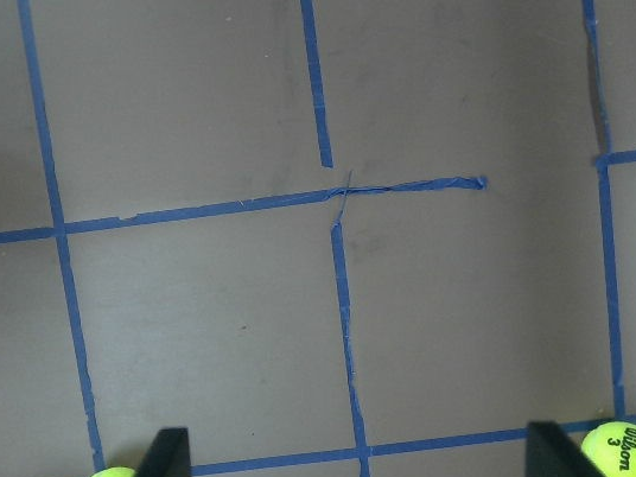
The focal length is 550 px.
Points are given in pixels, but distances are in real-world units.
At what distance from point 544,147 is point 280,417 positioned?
336 mm

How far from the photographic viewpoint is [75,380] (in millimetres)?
503

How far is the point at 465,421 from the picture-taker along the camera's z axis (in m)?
0.504

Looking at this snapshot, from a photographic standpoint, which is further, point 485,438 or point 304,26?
point 485,438

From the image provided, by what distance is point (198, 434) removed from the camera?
0.507m

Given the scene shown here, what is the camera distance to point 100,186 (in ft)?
1.595

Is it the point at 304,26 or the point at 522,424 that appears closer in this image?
the point at 304,26

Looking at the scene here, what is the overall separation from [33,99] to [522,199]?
0.437 meters

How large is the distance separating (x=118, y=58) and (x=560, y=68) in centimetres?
38.2

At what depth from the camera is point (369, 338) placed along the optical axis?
49.8 cm

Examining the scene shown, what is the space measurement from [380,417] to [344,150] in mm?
244

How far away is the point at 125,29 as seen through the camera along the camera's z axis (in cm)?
47.4

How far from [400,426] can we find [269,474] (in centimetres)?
12.9

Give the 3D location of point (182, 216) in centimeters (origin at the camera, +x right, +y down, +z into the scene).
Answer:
(-12.1, -1.9, 48.8)

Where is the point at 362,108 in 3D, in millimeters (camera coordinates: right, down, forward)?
(39, -113, 479)

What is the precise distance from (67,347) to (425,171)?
0.360 m

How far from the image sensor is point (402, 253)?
490mm

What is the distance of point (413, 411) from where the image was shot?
19.82 inches

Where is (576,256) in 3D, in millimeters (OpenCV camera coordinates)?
(228, 16, 490)

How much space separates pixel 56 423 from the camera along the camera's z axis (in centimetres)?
50.6
